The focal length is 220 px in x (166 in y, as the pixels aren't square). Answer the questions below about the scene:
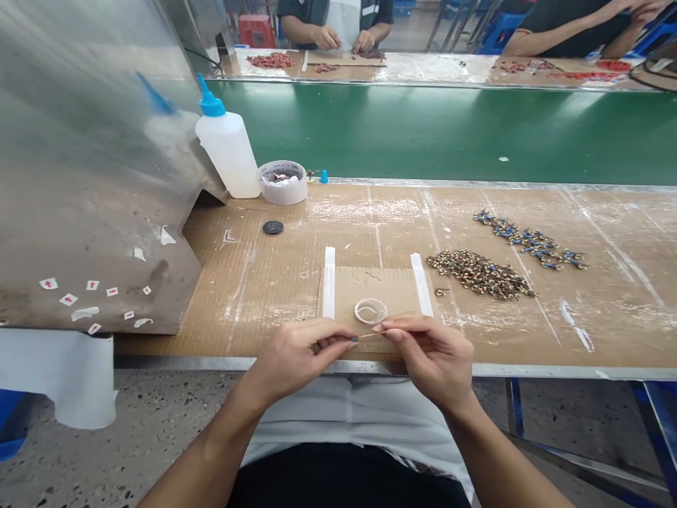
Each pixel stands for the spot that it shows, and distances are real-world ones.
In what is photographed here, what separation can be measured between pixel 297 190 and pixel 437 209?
25.9 cm

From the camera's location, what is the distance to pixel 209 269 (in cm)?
31.6

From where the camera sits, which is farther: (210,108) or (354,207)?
(354,207)

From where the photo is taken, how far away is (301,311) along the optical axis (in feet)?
0.980

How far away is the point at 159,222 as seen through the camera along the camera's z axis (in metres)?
0.224

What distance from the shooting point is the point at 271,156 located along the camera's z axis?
124.6 cm

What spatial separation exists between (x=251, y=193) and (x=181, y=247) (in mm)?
188

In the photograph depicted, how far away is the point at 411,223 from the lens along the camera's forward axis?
0.403 meters

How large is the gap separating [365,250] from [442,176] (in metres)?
1.021

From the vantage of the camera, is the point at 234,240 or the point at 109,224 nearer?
the point at 109,224

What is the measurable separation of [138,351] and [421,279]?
0.391m

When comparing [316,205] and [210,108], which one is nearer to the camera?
[210,108]

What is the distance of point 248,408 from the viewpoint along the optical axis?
202mm

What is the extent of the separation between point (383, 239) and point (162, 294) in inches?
12.56

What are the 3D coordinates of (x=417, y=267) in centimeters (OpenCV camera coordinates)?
(11.9, 2.7, 35.1)

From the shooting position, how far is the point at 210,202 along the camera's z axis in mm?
385

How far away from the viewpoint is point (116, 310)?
0.177 metres

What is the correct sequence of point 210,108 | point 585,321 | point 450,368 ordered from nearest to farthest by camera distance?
point 450,368 → point 210,108 → point 585,321

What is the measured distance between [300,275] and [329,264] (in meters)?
0.048

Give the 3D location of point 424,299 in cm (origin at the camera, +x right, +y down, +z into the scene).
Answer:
(11.9, 8.3, 32.2)

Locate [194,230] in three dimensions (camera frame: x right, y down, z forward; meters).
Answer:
(-0.240, -0.052, 0.353)

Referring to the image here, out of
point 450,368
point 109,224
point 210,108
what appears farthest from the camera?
point 210,108

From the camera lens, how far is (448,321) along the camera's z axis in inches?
12.24
